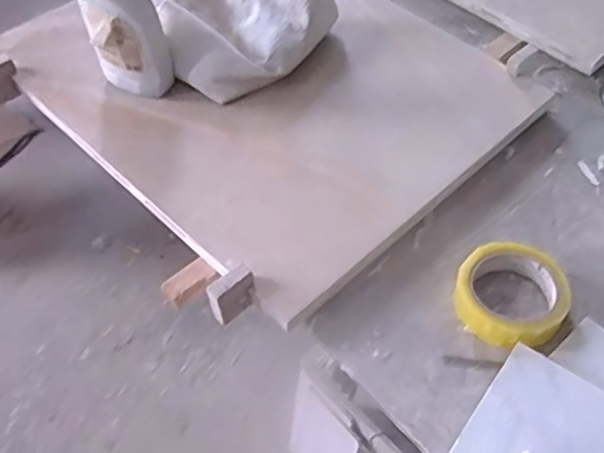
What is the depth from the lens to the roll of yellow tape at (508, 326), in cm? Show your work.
Edges: (452, 295), (571, 295)
Physical span across the view: about 11.2 cm
Apparent span = 571 - 452 = 119 px
Focal length: about 660 px
Depth = focal length * physical span / apparent span = 660 * 11.2 / 119 = 62.1 cm
